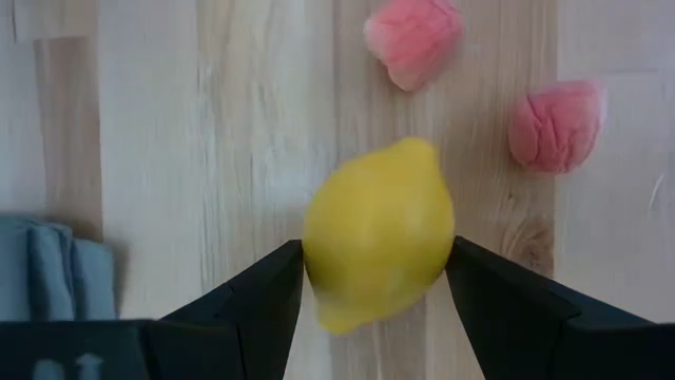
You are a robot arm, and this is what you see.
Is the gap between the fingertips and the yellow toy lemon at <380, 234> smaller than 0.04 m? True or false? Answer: True.
